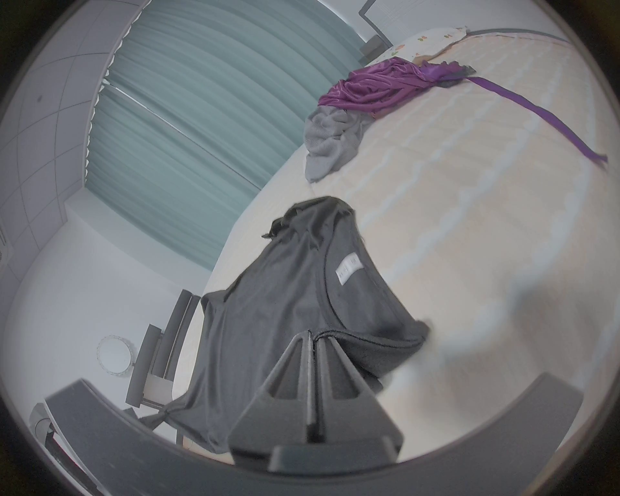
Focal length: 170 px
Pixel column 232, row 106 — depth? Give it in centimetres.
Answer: about 109 centimetres
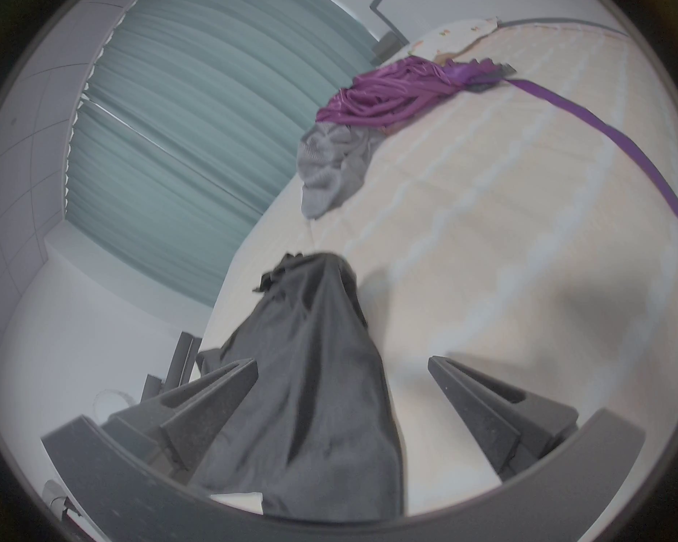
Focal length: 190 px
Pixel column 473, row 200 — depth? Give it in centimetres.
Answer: about 13 centimetres
